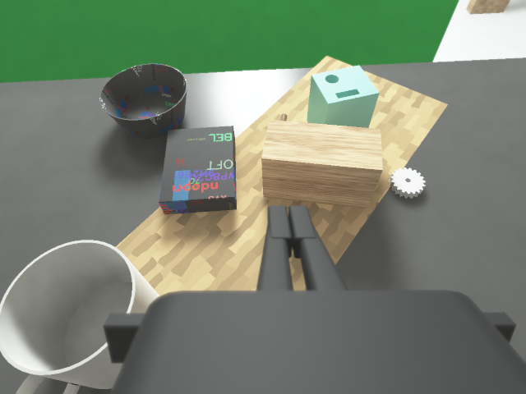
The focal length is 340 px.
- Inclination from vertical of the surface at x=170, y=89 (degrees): 16
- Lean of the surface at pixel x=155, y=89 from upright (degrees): 17
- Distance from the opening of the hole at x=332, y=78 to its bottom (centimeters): 1.1
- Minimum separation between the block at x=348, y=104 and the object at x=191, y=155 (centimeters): 10.7
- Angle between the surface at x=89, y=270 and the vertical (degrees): 0
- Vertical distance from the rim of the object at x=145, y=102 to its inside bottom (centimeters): 4.3
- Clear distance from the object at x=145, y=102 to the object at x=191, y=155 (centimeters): 1.4
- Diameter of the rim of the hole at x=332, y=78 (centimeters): 1.7
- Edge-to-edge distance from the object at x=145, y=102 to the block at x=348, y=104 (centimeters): 16.6
